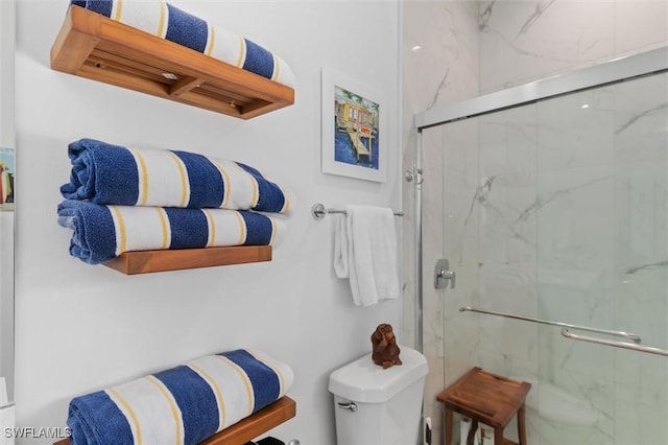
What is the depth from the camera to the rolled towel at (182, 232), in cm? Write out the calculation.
Opposite edges: (58, 223), (277, 237)
Physical size parallel to the image plane: about 37.3 cm
Apparent size = sqrt((277 - 58)^2 + (237 - 223)^2) = 219 px
Focal length: about 370 px
Distance = focal length * physical size / apparent size = 370 * 37.3 / 219 = 63.0 cm
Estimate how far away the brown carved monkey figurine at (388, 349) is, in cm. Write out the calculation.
Opposite edges: (378, 325), (389, 367)
Physical size parallel to the image plane: about 14.4 cm
Apparent size = sqrt((389 - 378)^2 + (367 - 325)^2) = 43 px
Distance = focal length * physical size / apparent size = 370 * 14.4 / 43 = 123.9 cm
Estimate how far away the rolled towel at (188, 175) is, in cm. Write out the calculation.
Opposite edges: (70, 169), (288, 198)
Physical size parallel to the image plane: about 38.3 cm
Apparent size = sqrt((288 - 70)^2 + (198 - 169)^2) = 220 px
Distance = focal length * physical size / apparent size = 370 * 38.3 / 220 = 64.4 cm
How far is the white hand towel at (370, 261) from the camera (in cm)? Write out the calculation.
Opposite edges: (363, 205), (368, 306)
Physical size parallel to the image plane: about 32.9 cm
Apparent size = sqrt((368 - 363)^2 + (306 - 205)^2) = 101 px
Distance = focal length * physical size / apparent size = 370 * 32.9 / 101 = 120.5 cm
